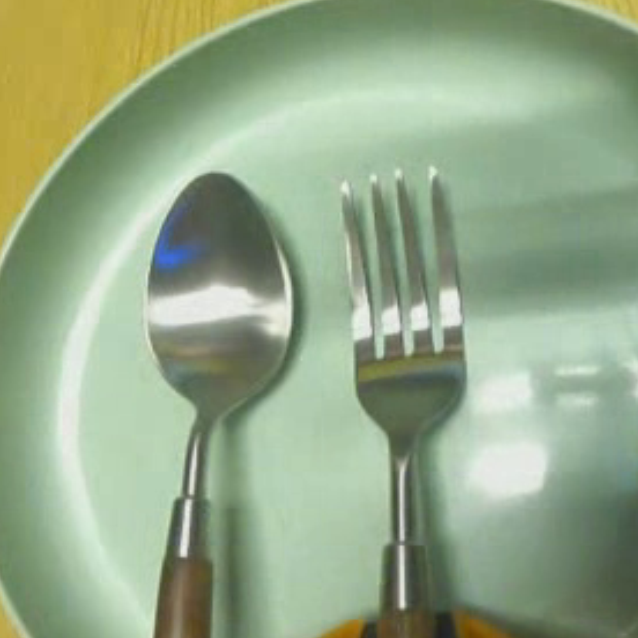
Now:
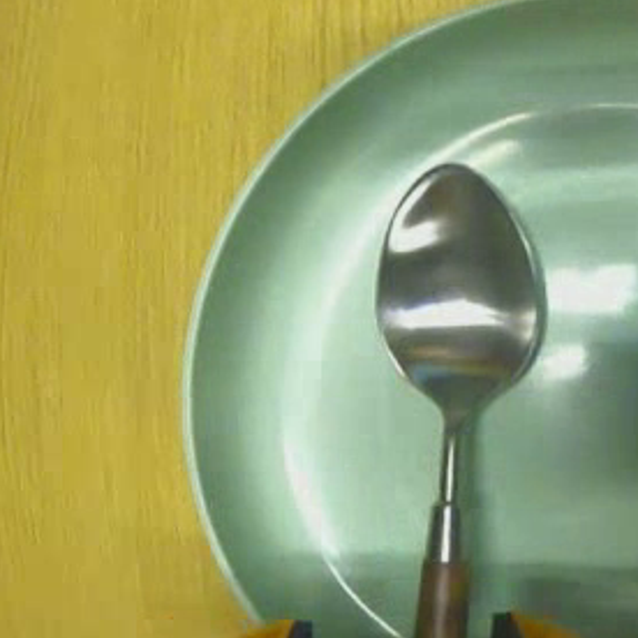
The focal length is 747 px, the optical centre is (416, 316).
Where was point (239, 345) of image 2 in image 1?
[23, 356]
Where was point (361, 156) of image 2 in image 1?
[139, 171]
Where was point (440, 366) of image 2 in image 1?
[191, 364]
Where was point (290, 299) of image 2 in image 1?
[71, 314]
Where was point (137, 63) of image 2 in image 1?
out of view
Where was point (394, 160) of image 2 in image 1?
[167, 172]
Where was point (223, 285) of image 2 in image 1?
[8, 296]
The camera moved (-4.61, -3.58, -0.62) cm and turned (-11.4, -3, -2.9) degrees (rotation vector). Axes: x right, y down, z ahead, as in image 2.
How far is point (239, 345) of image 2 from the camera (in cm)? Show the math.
In image 1: (23, 356)
Lens distortion: too large to triangulate
Estimated depth ~ 17.9 cm
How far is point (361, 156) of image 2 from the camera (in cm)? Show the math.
In image 1: (139, 171)
Lens distortion: too large to triangulate
Estimated depth ~ 17.8 cm
